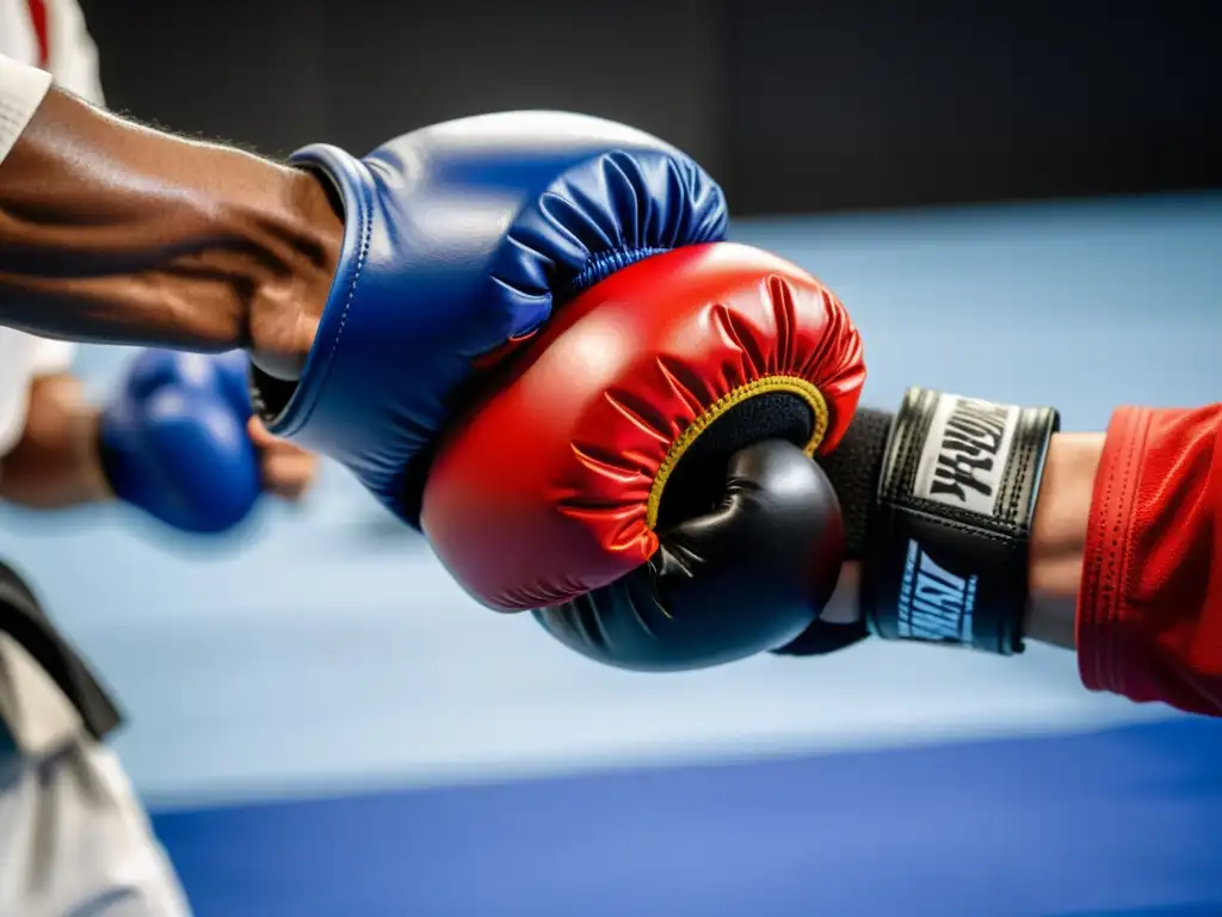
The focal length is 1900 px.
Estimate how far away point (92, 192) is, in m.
0.685
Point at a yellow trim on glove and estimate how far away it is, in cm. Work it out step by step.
Location: (721, 410)
Edge pixels: (650, 488), (814, 386)
Apparent size = sqrt((814 - 650)^2 + (488 - 386)^2) = 193 px
Actual size ≈ 7.6 cm
Depth = focal length * actual size / apparent size = 1900 * 7.6 / 193 = 74.8 cm
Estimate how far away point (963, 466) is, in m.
0.832
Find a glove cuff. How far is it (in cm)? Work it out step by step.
Location: (955, 521)
Edge pixels: (934, 641), (976, 401)
Apparent size = sqrt((976 - 934)^2 + (641 - 401)^2) = 244 px
Actual size ≈ 10.6 cm
Depth = focal length * actual size / apparent size = 1900 * 10.6 / 244 = 82.5 cm
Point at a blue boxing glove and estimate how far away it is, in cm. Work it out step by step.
Location: (468, 272)
Edge pixels: (277, 435), (633, 130)
Apparent size = sqrt((633 - 277)^2 + (435 - 130)^2) = 469 px
Actual size ≈ 18.1 cm
Depth = focal length * actual size / apparent size = 1900 * 18.1 / 469 = 73.3 cm
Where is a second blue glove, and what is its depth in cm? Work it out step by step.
Location: (183, 441)
Edge pixels: (162, 350), (204, 533)
Apparent size = sqrt((204 - 162)^2 + (533 - 350)^2) = 188 px
Actual size ≈ 11.5 cm
Depth = focal length * actual size / apparent size = 1900 * 11.5 / 188 = 116.2 cm
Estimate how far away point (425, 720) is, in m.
1.407
